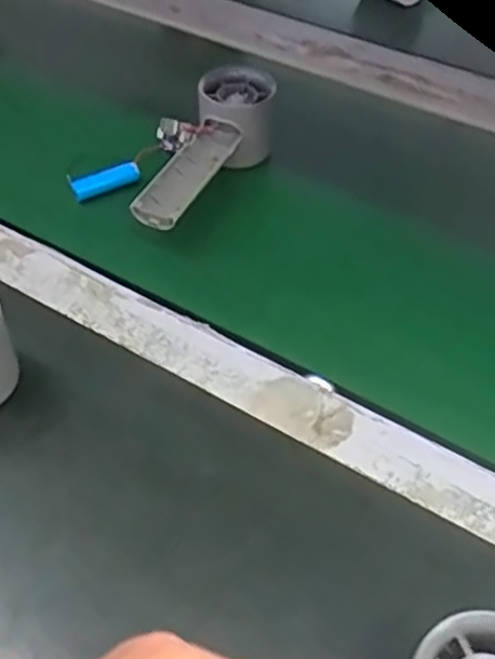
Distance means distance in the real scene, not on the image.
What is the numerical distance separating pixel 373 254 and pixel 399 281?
39 millimetres

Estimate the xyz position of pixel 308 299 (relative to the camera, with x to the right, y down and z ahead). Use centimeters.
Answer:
(5.8, -2.8, 66.0)

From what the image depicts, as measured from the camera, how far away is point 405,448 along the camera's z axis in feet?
1.221

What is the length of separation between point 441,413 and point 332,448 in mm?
356

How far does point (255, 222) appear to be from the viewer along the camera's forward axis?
0.603 meters

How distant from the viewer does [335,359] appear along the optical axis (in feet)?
2.254

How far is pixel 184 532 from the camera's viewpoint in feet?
1.124

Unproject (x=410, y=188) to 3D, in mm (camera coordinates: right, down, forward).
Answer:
(171, -149, 739)

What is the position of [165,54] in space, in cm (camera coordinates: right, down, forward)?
(-15.0, -50.6, 127.7)

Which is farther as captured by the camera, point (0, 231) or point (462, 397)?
point (462, 397)

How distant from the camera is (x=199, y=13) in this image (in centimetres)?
69.5

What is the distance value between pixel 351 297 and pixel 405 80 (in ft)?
0.652

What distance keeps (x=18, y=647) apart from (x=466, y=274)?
1.695ft

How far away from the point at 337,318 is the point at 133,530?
37.8 centimetres

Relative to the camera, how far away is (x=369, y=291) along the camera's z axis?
66.8 centimetres

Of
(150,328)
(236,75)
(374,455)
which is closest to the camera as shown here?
(374,455)

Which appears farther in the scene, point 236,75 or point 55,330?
point 236,75

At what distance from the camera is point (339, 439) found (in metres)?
0.375

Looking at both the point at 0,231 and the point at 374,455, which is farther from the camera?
the point at 0,231

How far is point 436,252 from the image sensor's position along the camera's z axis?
66.5 centimetres

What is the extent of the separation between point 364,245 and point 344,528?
0.357m

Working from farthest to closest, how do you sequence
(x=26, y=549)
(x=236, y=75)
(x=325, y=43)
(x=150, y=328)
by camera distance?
(x=325, y=43) > (x=236, y=75) > (x=150, y=328) > (x=26, y=549)

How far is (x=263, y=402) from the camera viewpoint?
15.37 inches
